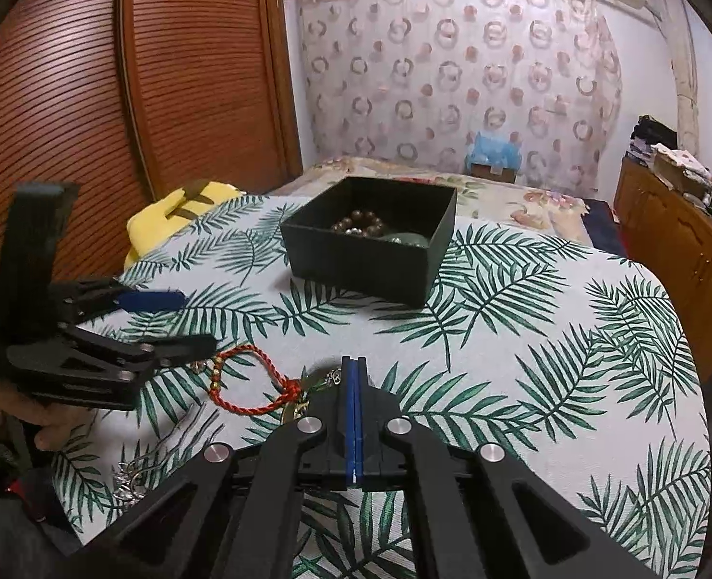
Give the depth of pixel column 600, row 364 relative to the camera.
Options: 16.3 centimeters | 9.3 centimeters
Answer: 16.3 centimeters
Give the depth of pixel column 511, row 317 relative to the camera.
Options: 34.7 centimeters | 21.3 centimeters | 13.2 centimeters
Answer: 21.3 centimeters
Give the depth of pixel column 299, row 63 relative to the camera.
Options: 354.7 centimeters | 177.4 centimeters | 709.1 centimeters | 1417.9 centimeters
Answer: 177.4 centimeters
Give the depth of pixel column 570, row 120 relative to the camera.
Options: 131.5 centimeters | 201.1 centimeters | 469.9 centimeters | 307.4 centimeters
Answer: 131.5 centimeters
